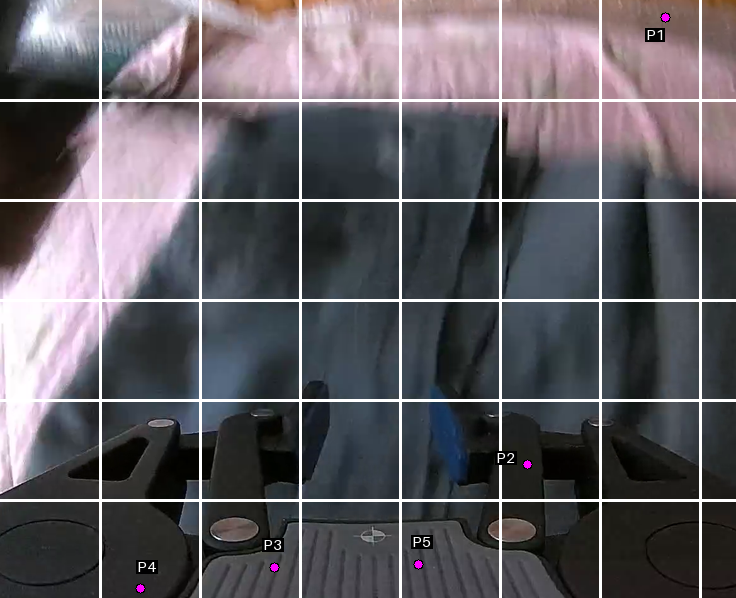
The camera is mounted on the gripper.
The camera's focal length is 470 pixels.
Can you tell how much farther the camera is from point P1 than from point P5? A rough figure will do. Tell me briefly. My estimate is 294 mm.
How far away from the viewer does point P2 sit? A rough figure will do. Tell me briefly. Its depth is about 77 mm.
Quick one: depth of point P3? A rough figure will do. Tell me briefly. About 52 mm from the camera.
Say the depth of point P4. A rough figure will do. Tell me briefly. 44 mm from the camera.
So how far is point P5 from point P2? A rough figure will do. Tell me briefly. roughly 33 mm
